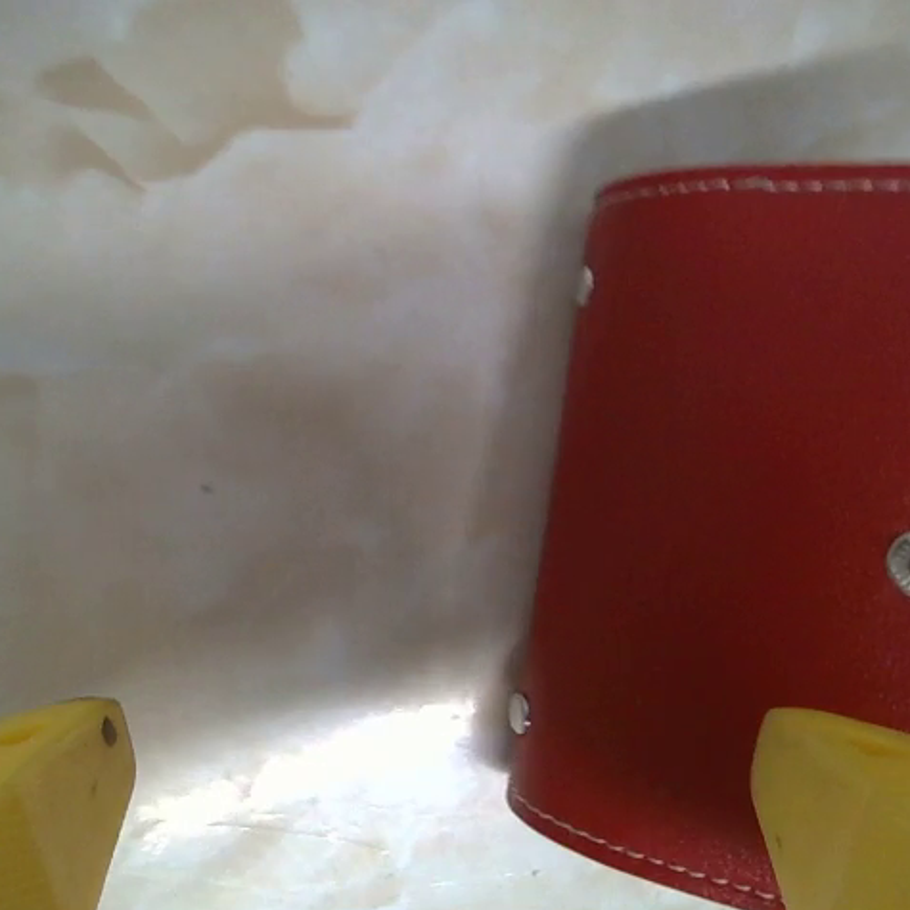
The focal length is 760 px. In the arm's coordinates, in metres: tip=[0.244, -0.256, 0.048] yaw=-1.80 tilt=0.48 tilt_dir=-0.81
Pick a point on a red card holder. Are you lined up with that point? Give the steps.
Red card holder: pixel (815, 384)
Going straight down, the gripper lands at: (383, 651)
Offset right in the picture ≈ 0.054 m
Offset up in the picture ≈ 0.045 m
Picture right, in the arm's axes = (cos(yaw), sin(yaw)) = (cos(-1.80), sin(-1.80)) = (-0.227, -0.974)
Picture up, in the arm's axes = (-sin(yaw), cos(yaw)) = (0.974, -0.227)
Move = offset right * picture right + offset up * picture up = 0.054 * (-0.227, -0.974) + 0.045 * (0.974, -0.227) = (0.032, -0.063) m
Goal = tip + move = (0.244, -0.256) + (0.032, -0.063) = (0.276, -0.319) m
Distance to move = sqrt(0.032^2 + (-0.063)^2) = 0.071 m
Lined up (within 0.02 m)? 0.071 >= 0.02, so no
